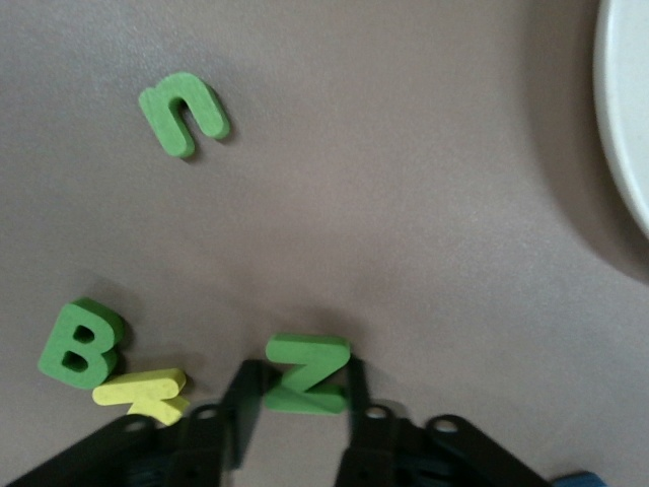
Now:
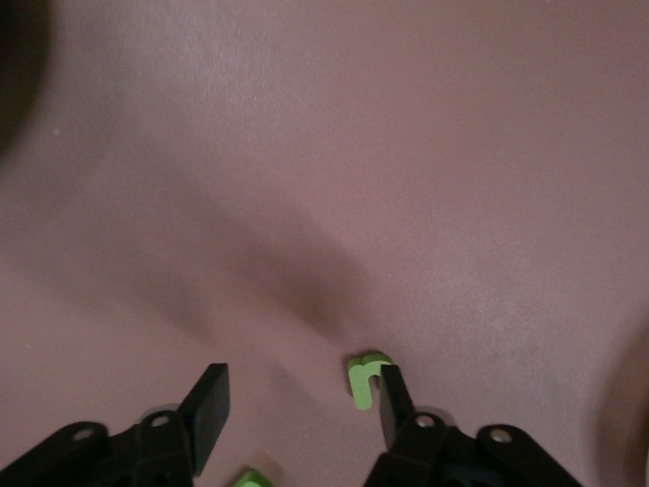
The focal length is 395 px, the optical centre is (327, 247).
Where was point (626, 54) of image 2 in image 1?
out of view
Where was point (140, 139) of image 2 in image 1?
out of view
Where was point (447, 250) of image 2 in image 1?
out of view
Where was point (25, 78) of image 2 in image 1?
out of view
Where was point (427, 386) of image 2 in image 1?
[267, 105]
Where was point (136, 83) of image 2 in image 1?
out of view
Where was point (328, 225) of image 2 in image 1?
out of view
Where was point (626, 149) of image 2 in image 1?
out of view
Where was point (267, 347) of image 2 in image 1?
[31, 110]
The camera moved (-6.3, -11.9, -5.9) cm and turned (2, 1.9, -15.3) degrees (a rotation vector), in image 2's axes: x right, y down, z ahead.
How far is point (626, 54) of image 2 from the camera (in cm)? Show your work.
Match in image 1: out of view, so can't triangulate
Estimated depth ≈ 17.4 cm
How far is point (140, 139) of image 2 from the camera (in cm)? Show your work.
Match in image 1: out of view, so can't triangulate
Estimated depth ≈ 18.0 cm
